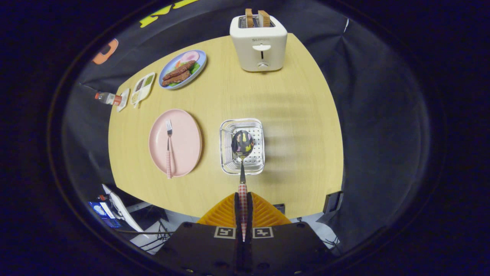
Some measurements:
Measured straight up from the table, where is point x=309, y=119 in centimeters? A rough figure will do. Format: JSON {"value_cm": 0}
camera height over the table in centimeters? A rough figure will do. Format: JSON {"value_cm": 30}
